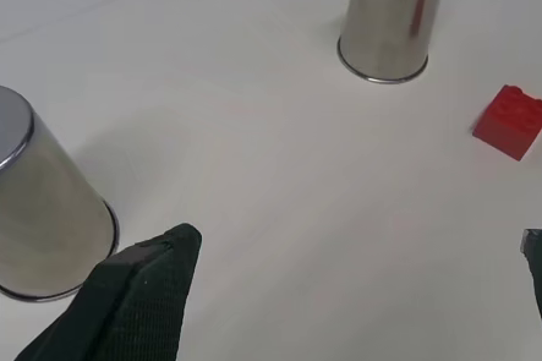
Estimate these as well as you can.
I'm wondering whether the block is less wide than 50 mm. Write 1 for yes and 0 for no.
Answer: 1
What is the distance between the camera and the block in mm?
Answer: It's about 265 mm away.
